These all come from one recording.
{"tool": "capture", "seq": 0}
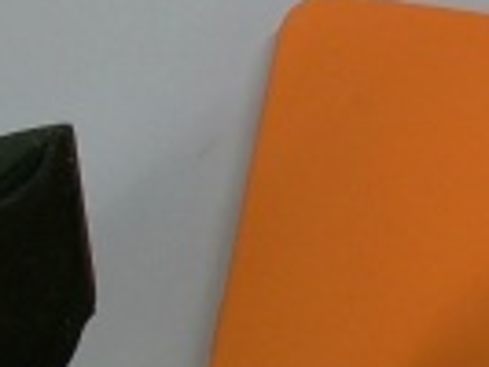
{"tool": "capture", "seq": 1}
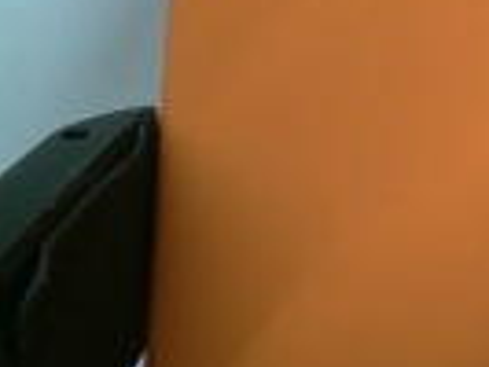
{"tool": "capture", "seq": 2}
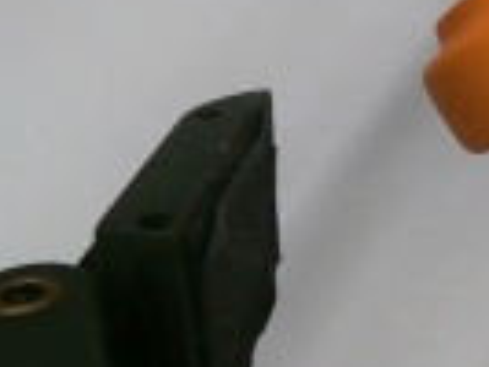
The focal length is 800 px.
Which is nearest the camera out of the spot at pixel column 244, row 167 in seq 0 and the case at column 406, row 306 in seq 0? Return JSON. {"estimate": "case at column 406, row 306 in seq 0"}
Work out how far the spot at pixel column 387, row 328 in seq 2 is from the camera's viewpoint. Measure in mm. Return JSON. {"estimate_mm": 259}
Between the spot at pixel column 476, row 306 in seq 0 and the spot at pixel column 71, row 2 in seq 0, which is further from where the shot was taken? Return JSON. {"estimate": "spot at pixel column 71, row 2 in seq 0"}
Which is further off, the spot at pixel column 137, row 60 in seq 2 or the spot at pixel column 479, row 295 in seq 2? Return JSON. {"estimate": "spot at pixel column 137, row 60 in seq 2"}
